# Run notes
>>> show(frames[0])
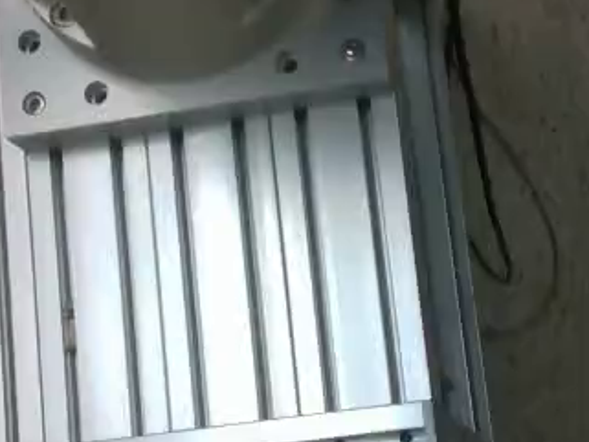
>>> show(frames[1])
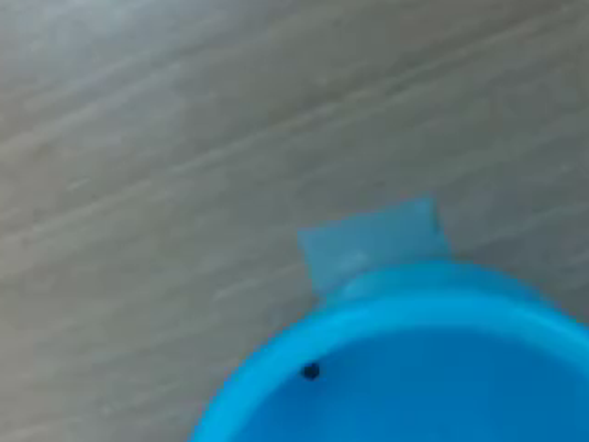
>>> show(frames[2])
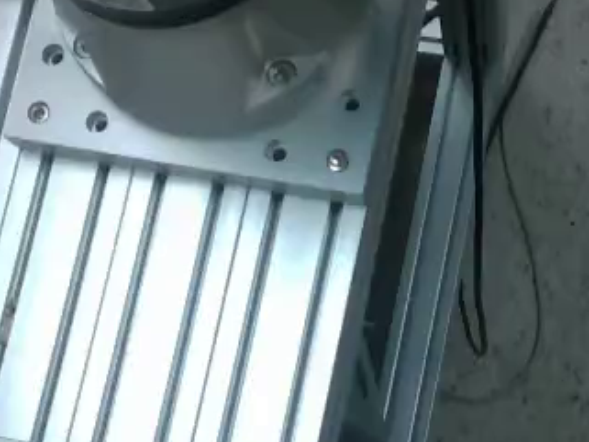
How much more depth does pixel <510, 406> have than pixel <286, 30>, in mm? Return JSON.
{"estimate_mm": 748}
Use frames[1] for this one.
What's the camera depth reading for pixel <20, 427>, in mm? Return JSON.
{"estimate_mm": 284}
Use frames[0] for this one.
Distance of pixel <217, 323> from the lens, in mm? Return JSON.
{"estimate_mm": 506}
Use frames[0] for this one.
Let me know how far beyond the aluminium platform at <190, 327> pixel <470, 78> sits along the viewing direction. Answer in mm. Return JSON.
{"estimate_mm": 794}
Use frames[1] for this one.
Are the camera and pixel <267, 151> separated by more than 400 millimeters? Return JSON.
{"estimate": false}
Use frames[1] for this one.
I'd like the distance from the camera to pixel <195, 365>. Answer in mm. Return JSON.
{"estimate_mm": 276}
